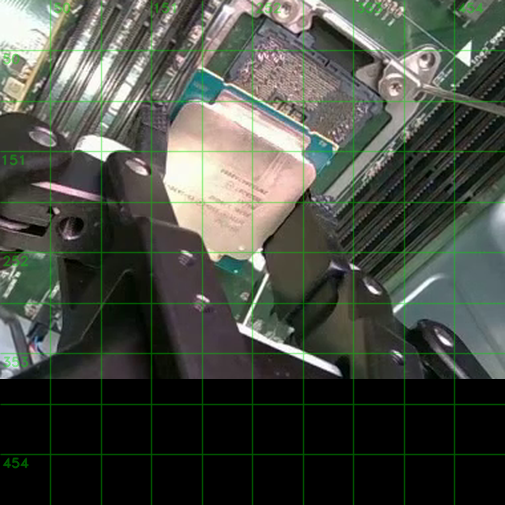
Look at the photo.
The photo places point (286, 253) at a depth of 14.8 cm.
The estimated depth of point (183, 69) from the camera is 18.1 cm.
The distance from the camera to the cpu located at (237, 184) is 14.8 cm.
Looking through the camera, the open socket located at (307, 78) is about 18.5 cm away.
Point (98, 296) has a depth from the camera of 9.3 cm.
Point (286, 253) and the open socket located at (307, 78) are 6.7 cm apart.
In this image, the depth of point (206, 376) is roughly 6.4 cm.
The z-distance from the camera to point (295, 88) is 18.6 cm.
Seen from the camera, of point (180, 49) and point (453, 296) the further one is point (453, 296).
